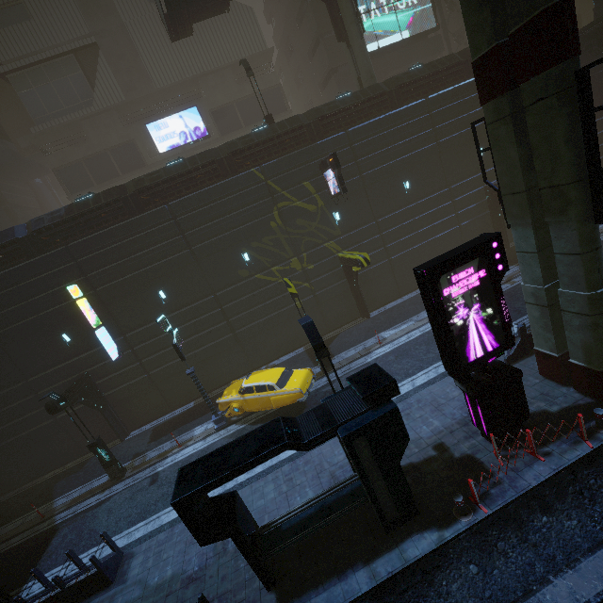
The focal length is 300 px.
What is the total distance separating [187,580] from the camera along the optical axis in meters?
9.07

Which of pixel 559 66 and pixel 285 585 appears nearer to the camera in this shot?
pixel 559 66

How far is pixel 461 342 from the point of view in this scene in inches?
319

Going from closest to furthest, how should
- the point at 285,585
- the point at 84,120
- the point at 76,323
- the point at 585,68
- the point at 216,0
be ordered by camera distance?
the point at 585,68
the point at 285,585
the point at 76,323
the point at 216,0
the point at 84,120

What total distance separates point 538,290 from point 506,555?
712cm

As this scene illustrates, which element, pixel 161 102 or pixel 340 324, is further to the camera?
pixel 161 102

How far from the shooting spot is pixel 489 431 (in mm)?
8664

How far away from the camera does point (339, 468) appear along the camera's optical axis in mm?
10570

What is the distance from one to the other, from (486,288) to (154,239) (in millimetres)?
17196

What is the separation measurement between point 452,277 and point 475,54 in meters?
5.88

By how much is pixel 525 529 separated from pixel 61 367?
2265 centimetres

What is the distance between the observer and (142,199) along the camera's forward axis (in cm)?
1805

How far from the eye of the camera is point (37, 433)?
18.5m

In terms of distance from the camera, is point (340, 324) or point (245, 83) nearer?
point (340, 324)

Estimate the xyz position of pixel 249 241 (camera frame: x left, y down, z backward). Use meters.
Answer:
(3.35, -3.83, -19.31)

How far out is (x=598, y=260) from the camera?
7.68 m

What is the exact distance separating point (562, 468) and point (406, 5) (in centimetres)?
3824

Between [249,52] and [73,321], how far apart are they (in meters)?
30.2

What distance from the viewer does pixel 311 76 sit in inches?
1277

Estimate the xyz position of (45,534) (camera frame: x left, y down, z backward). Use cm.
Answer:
(1163, 1060, -1371)

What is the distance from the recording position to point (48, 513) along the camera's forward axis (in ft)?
49.7

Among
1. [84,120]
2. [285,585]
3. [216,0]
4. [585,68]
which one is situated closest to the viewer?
[585,68]

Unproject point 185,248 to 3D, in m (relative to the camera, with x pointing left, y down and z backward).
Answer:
(7.10, -3.25, -18.39)
